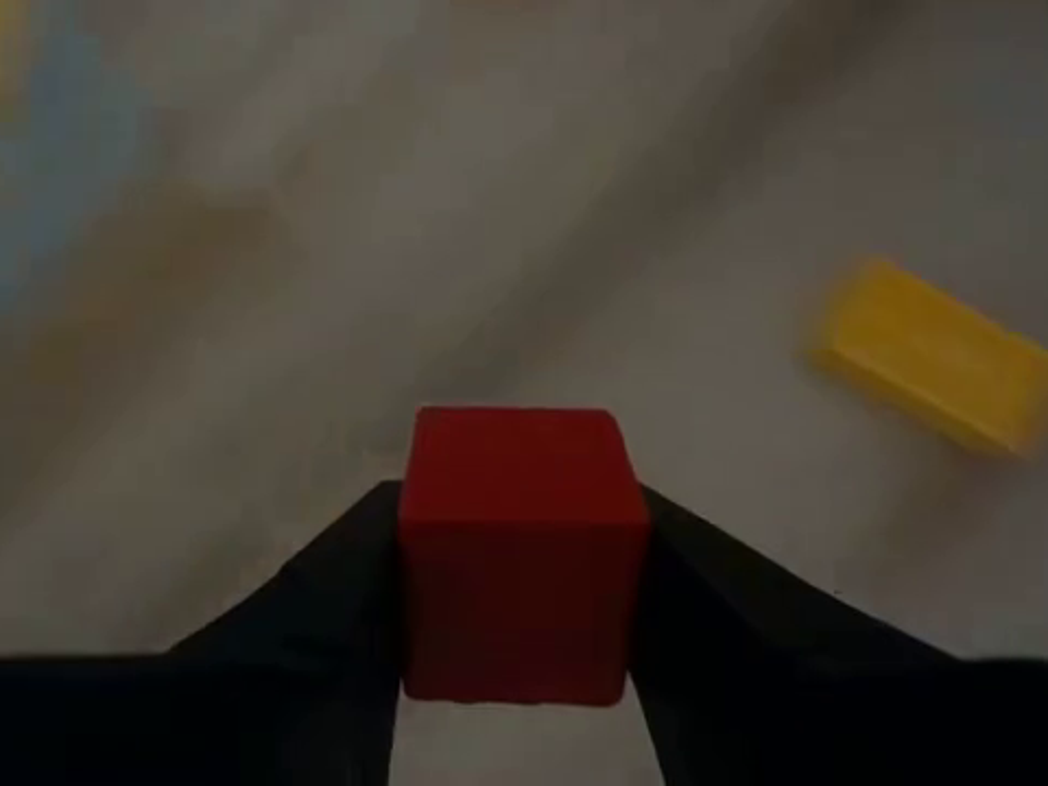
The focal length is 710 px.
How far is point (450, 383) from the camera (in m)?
0.231
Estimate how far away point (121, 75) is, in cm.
24.1
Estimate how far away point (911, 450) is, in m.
0.225
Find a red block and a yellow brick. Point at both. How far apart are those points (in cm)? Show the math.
Red block: pixel (525, 514), depth ≈ 8.4 cm
Yellow brick: pixel (909, 341), depth ≈ 20.8 cm
Gap in the image plane ≈ 13.0 cm
Depth gap = 20.8 - 8.4 = 12.4 cm
Total distance = √(gap in the image plane² + depth gap²) = √(13.0² + 12.4²) = 18.0 cm
